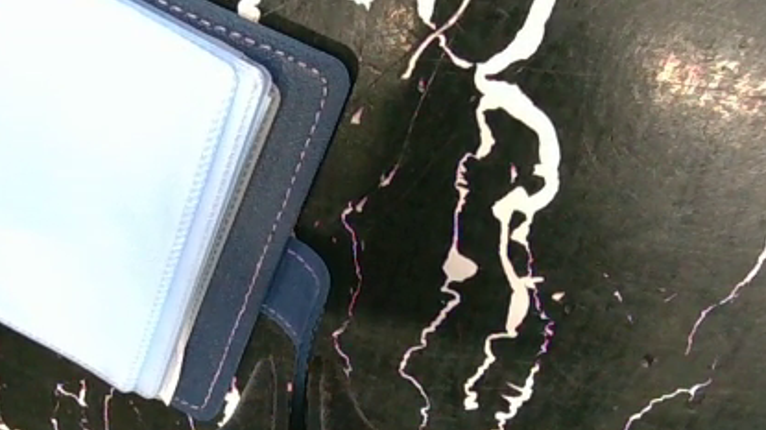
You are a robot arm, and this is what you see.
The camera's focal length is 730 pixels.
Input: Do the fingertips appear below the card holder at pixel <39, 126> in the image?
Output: yes
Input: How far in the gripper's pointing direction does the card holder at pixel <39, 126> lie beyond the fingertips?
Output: approx. 4.1 centimeters
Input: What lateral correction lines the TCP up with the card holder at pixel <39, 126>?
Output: left 5.5 centimeters
